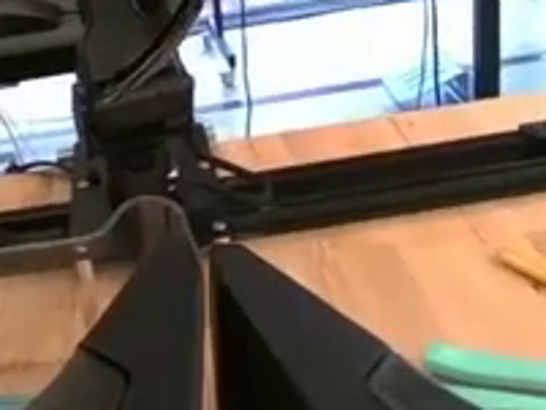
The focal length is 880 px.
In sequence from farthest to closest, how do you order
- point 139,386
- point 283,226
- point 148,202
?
point 283,226 > point 148,202 > point 139,386

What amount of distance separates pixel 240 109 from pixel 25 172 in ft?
6.95

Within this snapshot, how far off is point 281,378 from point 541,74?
3136mm

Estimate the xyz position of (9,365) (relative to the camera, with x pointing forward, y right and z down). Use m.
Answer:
(0.577, -0.176, 0.106)

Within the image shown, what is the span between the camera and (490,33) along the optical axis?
2733 mm

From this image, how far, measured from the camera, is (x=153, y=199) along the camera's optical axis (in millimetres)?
654

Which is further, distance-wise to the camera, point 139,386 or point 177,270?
point 177,270

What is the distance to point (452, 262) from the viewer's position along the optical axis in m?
0.65

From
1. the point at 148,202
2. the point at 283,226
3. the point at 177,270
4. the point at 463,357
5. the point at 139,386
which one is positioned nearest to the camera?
the point at 139,386

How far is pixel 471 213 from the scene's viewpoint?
2.312 ft

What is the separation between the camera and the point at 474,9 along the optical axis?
271.6 cm

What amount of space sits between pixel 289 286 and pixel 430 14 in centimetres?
333.4

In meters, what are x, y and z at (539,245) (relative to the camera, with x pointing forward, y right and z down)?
(0.661, 0.183, 0.027)

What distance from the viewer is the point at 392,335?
58.2 centimetres

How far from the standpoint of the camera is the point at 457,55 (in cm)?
310.6

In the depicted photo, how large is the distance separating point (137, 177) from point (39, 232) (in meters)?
0.10

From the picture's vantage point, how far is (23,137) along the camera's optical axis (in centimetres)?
259.4

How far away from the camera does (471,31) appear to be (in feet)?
9.18

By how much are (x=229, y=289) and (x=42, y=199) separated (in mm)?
708

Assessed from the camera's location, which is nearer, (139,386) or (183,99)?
(139,386)

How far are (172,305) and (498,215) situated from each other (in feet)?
2.10

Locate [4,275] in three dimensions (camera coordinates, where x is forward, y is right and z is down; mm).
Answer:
(665, -209, 55)
